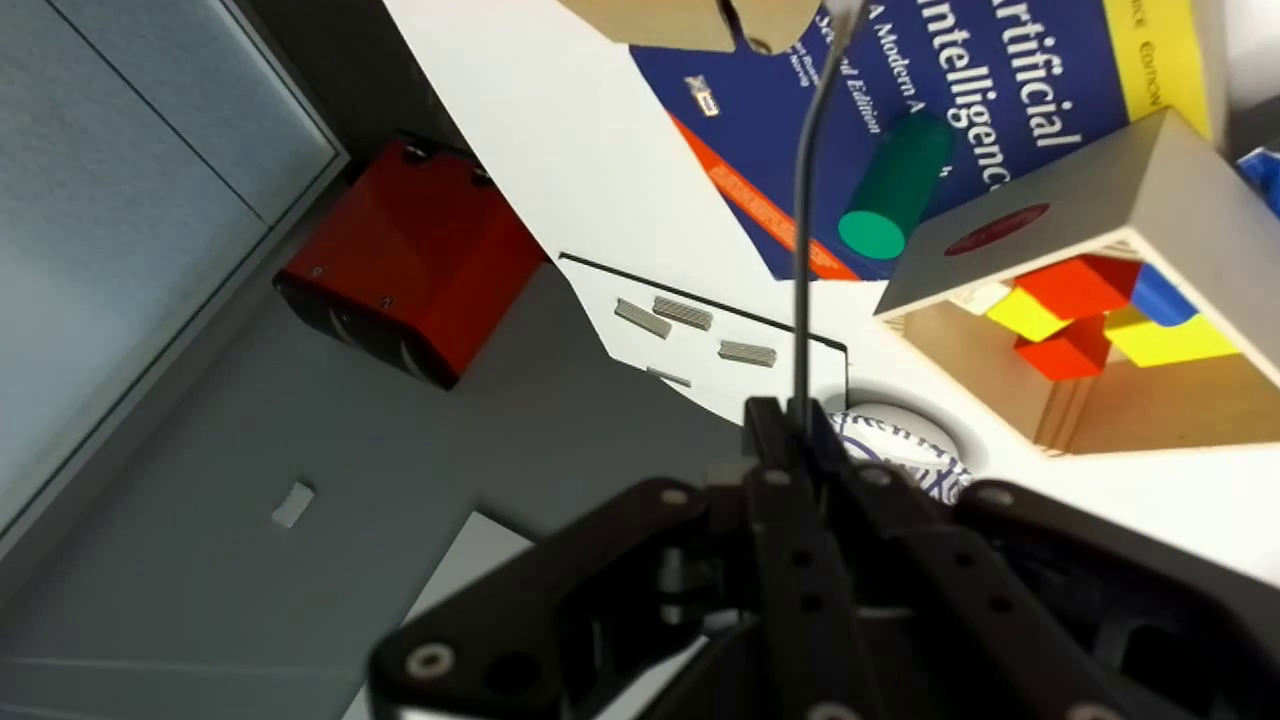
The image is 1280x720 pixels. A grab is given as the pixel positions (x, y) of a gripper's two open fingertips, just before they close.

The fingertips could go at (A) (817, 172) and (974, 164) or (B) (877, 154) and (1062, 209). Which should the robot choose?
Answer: A

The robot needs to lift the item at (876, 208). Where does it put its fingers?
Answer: [[844, 162], [951, 208]]

